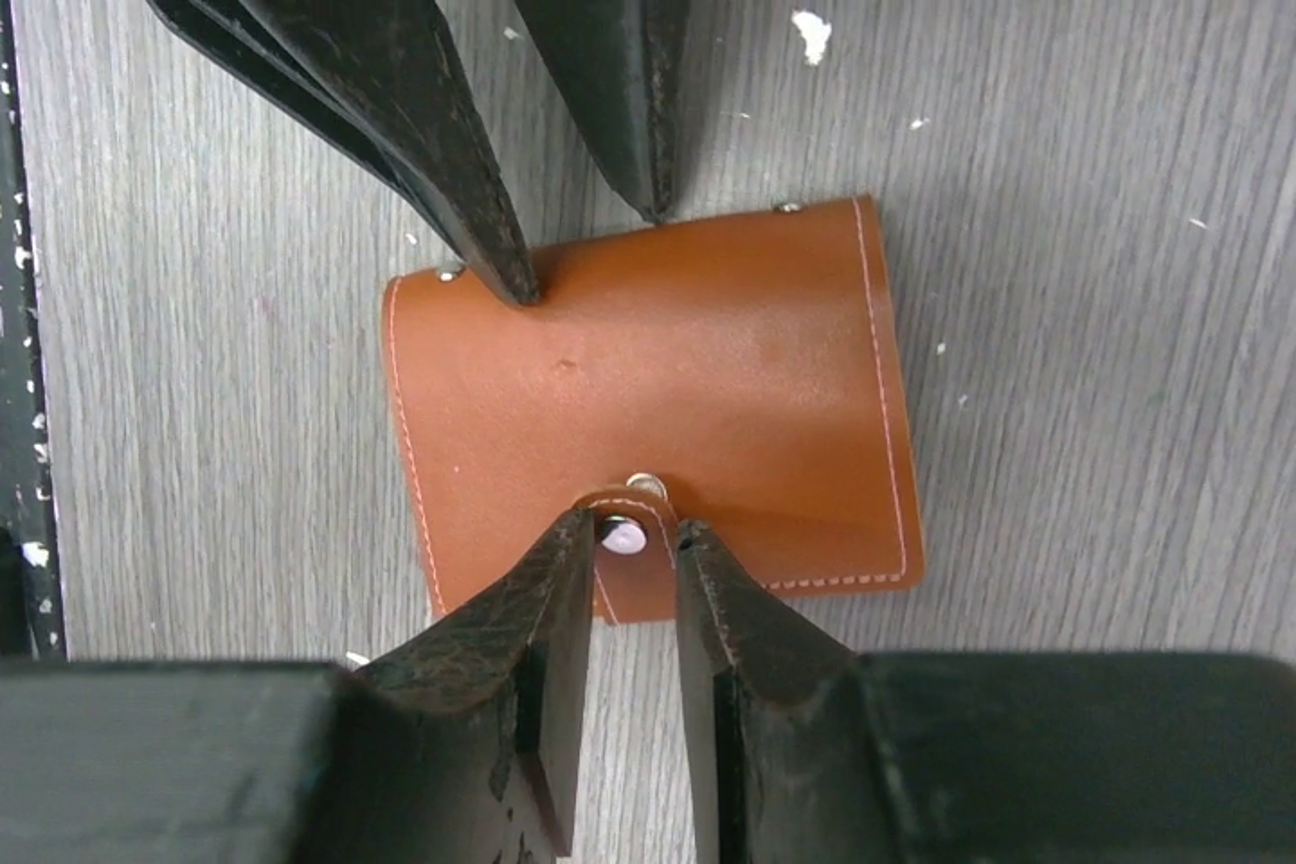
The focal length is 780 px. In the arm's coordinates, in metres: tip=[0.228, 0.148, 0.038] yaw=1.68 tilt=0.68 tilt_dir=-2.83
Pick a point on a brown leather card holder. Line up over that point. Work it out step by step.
Brown leather card holder: at (695, 368)
Spot straight below the gripper: (635, 526)
Error right in the image ≈ 0.012 m
Error up in the image ≈ 0.032 m
Image right, in the arm's axes = (cos(yaw), sin(yaw)) = (cos(1.68), sin(1.68)) = (-0.109, 0.994)
Image up, in the arm's axes = (-sin(yaw), cos(yaw)) = (-0.994, -0.109)
Move = error right × image right + error up × image up = 0.012 × (-0.109, 0.994) + 0.032 × (-0.994, -0.109) = (-0.033, 0.008) m
New position = tip + move = (0.228, 0.148) + (-0.033, 0.008) = (0.195, 0.156) m
Distance to move = √((-0.033)² + 0.008²) = 0.034 m
Already lined up (within 0.02 m)? 0.034 ≥ 0.02, so no
